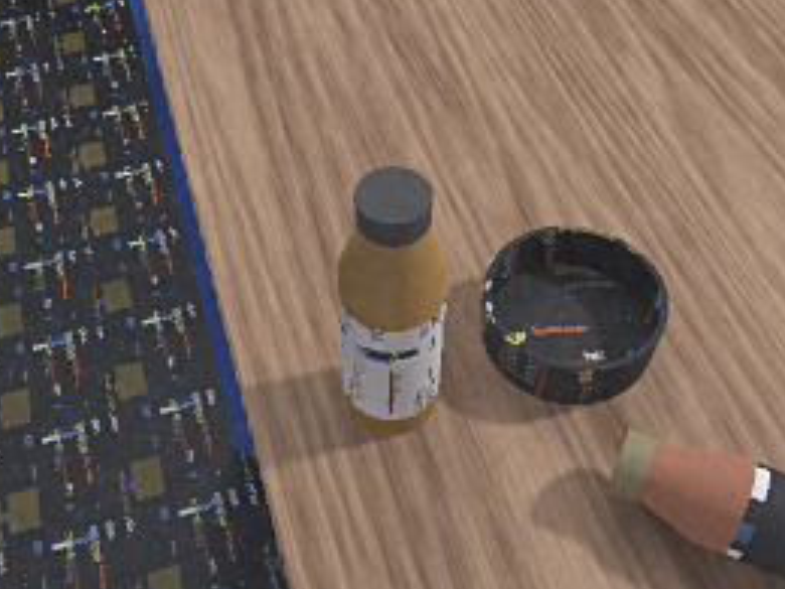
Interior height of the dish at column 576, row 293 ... 27 mm
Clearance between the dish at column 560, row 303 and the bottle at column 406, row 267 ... 31 mm
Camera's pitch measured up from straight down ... 38°
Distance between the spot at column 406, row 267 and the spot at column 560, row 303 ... 155 mm
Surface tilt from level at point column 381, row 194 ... 0°
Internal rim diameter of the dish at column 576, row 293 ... 84 mm
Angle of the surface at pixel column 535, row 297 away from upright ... 90°
